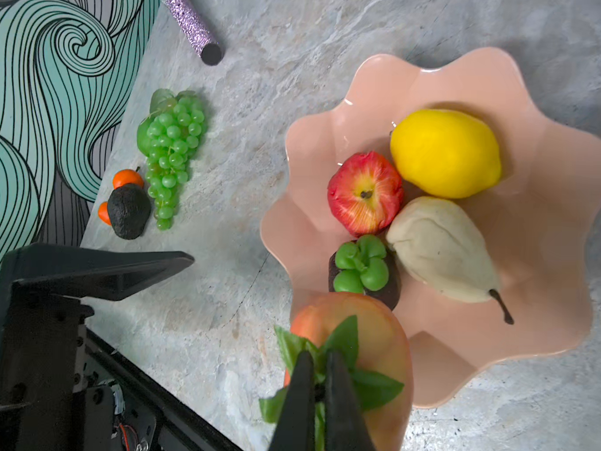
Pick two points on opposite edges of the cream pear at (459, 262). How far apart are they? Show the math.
True size ~ 4.5 cm
Endpoints: (432, 287), (484, 242)
Size in pixels = sqrt((484 - 432)**2 + (287 - 242)**2) = 69 px
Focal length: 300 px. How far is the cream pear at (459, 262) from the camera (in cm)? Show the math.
Depth = focal length * true size / size in pixels = 300 * 4.5 / 69 = 19.6 cm
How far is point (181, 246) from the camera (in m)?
0.436
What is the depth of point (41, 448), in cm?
14.8
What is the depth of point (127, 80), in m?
0.666
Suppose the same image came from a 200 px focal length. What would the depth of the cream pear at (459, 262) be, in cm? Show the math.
Depth = focal length * true size / size in pixels = 200 * 4.5 / 69 = 13.0 cm
